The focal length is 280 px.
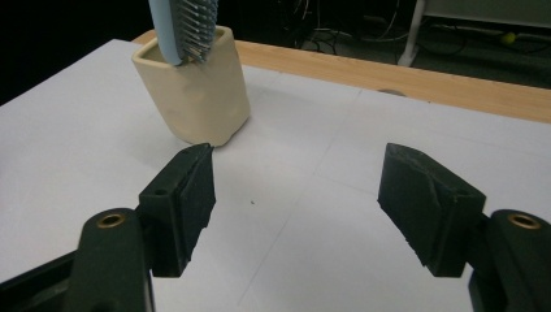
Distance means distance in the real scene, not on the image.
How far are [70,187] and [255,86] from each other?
25.5 centimetres

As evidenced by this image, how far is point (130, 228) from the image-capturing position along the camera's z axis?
64 mm

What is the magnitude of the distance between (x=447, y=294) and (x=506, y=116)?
24.0 centimetres

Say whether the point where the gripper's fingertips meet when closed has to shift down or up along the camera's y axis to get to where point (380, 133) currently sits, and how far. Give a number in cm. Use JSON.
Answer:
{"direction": "up", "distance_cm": 3.1}

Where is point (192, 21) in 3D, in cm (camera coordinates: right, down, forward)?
(-6.2, -10.1, 21.2)

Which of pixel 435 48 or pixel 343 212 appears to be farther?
pixel 435 48

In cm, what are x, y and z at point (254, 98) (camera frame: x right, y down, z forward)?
(-2.8, -7.7, 37.9)

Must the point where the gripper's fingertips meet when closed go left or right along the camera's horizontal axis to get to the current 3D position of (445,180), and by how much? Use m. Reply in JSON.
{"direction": "right", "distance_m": 0.037}

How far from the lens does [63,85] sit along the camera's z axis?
0.474 metres

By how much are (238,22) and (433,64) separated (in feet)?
3.433

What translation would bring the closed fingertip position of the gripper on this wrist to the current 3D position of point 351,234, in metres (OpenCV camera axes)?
(0.055, 0.059, 0.123)

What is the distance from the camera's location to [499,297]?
6.1cm

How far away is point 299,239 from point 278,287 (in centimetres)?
4.2

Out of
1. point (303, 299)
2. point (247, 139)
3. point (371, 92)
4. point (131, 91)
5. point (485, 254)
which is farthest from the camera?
point (131, 91)

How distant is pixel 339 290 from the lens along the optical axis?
0.208 meters

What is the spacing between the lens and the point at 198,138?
1.009ft

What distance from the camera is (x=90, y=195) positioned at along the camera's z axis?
301 mm

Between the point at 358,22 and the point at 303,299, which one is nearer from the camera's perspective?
the point at 303,299

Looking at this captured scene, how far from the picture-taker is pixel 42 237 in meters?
0.272

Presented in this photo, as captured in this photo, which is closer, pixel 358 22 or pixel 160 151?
pixel 160 151

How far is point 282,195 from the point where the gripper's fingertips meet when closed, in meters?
0.160

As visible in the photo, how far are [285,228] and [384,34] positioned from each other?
1.690 meters

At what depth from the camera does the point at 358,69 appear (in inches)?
16.74

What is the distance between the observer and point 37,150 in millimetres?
364

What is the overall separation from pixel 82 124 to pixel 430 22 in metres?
1.961

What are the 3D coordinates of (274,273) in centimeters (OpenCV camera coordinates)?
(0.0, 9.3, 22.2)

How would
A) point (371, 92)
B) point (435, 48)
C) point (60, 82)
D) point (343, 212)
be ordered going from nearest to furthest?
point (343, 212) < point (371, 92) < point (60, 82) < point (435, 48)
